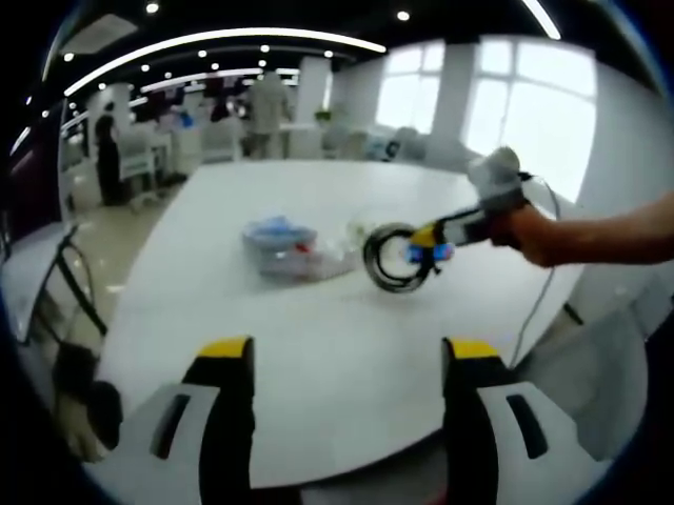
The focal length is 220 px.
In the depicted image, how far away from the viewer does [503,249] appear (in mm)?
559

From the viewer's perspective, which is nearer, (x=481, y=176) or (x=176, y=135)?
(x=481, y=176)

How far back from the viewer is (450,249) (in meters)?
0.483

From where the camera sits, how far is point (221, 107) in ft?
6.210

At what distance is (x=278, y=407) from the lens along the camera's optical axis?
18.8 cm

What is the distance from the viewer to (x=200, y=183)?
695mm

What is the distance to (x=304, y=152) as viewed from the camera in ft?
9.080

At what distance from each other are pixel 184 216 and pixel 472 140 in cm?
301.7

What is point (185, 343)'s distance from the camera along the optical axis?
0.729 ft

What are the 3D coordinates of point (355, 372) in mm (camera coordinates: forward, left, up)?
(239, -12, -151)

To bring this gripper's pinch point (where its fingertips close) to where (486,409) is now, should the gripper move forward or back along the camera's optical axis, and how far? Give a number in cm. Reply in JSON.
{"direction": "back", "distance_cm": 7.7}

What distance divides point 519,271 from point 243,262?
662 mm

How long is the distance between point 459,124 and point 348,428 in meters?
3.256

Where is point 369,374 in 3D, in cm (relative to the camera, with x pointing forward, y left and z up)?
(23.9, -2.8, -15.3)

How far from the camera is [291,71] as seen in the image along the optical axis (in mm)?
4352

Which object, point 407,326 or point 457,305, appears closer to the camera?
point 407,326

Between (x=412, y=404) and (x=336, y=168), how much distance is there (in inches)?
38.54

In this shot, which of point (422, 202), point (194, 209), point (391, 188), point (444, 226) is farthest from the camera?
point (391, 188)

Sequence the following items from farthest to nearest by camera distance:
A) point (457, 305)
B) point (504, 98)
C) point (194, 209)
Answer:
point (504, 98)
point (194, 209)
point (457, 305)

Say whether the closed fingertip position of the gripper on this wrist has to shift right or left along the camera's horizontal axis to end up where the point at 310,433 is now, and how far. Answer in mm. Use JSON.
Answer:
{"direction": "left", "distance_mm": 34}

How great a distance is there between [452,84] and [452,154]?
1.861 meters

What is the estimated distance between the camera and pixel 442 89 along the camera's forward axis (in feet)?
8.020

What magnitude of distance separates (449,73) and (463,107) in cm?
66.7

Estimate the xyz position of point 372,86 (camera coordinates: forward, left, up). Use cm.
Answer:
(400.2, -58.7, 355.1)

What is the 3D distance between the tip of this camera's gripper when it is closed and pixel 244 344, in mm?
56

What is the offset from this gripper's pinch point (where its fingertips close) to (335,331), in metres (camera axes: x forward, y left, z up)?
(0.164, 0.011, -0.064)
